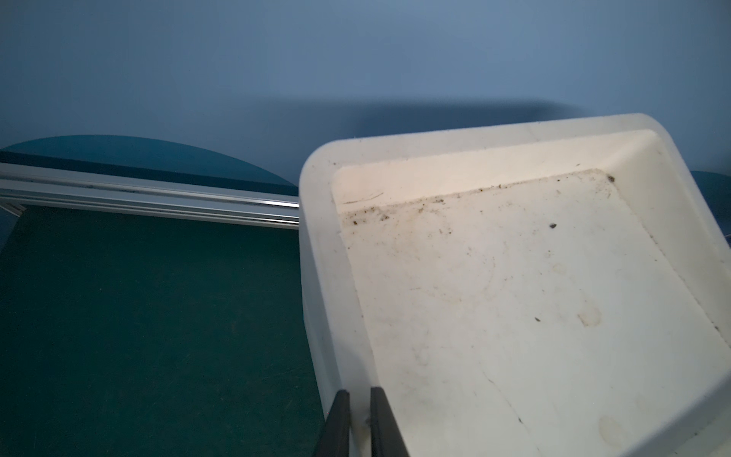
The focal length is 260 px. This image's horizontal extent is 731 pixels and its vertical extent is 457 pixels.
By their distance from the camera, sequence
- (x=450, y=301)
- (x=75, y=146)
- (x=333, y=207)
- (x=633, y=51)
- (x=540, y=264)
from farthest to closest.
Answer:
1. (x=75, y=146)
2. (x=633, y=51)
3. (x=540, y=264)
4. (x=450, y=301)
5. (x=333, y=207)

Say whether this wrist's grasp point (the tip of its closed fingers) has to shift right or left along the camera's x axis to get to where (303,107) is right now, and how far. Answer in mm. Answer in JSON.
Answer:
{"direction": "left", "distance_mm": 59}

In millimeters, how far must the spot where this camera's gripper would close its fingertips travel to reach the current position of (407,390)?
29

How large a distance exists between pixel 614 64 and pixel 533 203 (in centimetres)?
17.2

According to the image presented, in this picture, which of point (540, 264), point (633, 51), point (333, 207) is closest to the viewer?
point (333, 207)

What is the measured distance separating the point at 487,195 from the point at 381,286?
0.092 metres

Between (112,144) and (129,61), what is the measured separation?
127mm

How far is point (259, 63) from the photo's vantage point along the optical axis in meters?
0.219

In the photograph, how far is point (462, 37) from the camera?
0.666ft

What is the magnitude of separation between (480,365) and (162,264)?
0.395 m

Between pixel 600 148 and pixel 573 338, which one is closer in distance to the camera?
pixel 573 338

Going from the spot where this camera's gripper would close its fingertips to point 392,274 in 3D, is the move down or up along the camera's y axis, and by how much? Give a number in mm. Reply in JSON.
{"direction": "up", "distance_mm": 35}

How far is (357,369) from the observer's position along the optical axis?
8.7cm

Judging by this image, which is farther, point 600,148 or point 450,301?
point 600,148

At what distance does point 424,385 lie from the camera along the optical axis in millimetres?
115

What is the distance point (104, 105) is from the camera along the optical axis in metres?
0.253

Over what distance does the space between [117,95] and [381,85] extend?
0.253m

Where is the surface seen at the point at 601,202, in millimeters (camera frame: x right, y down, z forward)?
(171, -27, 182)

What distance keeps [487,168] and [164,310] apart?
38.8 centimetres

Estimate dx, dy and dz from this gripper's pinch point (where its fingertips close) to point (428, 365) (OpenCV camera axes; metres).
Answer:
(0.031, 0.003, 0.023)

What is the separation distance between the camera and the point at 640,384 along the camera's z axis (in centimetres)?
14.0

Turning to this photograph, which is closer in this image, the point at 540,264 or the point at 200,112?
the point at 540,264

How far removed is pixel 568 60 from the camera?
0.220m

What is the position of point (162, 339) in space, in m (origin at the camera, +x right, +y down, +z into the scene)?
(-0.244, 0.112, 0.312)

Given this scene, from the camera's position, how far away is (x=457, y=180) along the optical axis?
0.148m

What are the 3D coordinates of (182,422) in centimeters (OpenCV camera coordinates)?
(-20.2, 19.0, 28.7)

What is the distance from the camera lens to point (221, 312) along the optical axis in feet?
1.101
